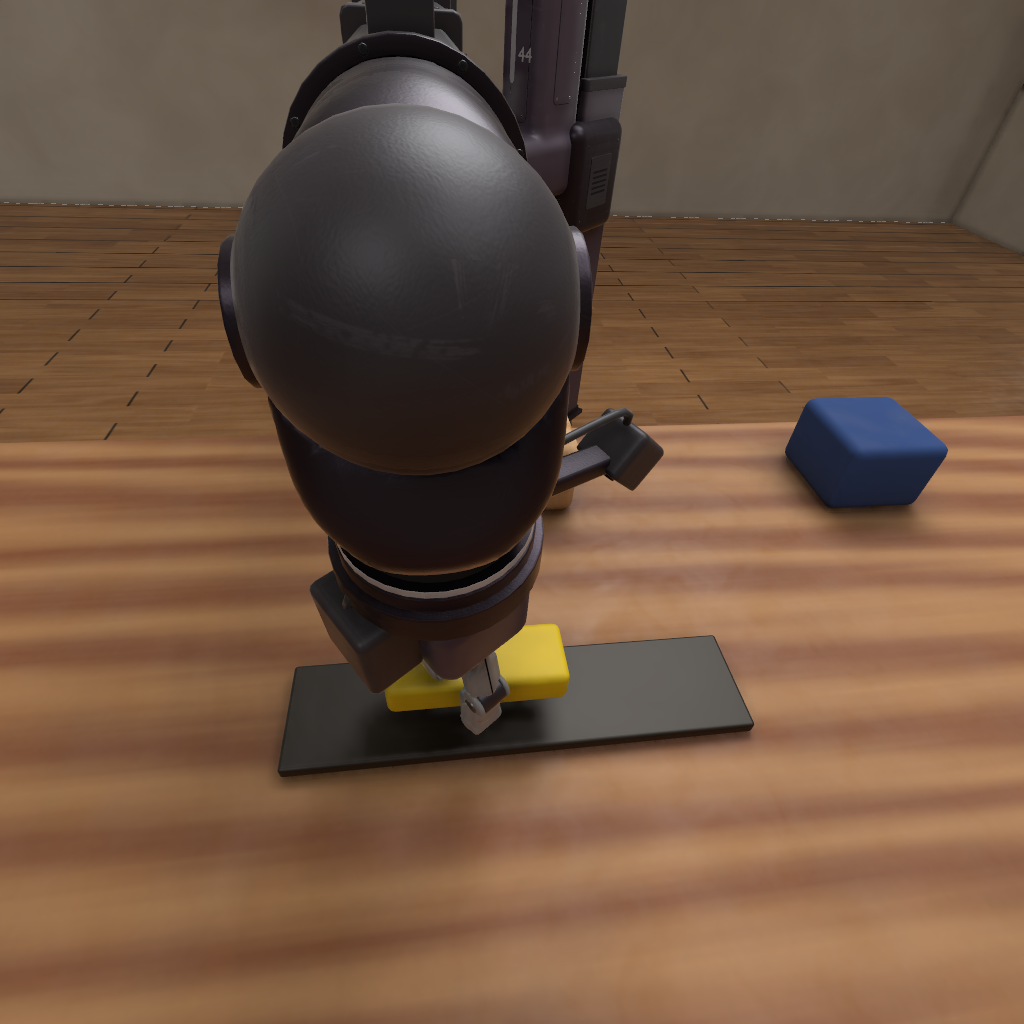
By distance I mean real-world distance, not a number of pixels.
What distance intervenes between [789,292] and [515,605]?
3125mm

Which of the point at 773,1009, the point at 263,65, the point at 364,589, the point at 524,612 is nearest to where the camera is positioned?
the point at 364,589

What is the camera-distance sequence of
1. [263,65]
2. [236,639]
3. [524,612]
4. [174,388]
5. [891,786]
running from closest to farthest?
1. [524,612]
2. [891,786]
3. [236,639]
4. [174,388]
5. [263,65]

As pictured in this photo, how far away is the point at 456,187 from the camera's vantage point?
0.094 meters

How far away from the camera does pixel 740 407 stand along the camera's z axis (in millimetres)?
1967

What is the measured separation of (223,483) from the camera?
1.470 feet

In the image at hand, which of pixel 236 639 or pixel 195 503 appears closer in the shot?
pixel 236 639

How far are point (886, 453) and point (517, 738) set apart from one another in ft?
1.122

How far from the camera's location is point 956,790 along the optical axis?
300mm

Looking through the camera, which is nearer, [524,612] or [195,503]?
[524,612]

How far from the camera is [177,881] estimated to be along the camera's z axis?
252mm

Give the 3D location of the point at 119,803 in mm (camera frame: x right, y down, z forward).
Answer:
(-187, 139, 274)

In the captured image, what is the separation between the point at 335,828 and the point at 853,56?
4415mm

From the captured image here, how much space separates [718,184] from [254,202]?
13.702 ft

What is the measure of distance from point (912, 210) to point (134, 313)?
4561 millimetres

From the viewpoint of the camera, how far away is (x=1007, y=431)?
22.32 inches

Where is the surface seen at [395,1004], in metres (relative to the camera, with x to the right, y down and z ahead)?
(-0.046, 0.193, 0.226)

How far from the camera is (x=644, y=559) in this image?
0.412 m

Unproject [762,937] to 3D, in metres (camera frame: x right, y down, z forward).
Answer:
(0.108, 0.183, 0.248)

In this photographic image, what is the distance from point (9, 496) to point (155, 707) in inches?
9.52

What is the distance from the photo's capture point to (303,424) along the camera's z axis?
114 millimetres

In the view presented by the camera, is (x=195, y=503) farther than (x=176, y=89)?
No

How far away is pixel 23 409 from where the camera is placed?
173.7 centimetres
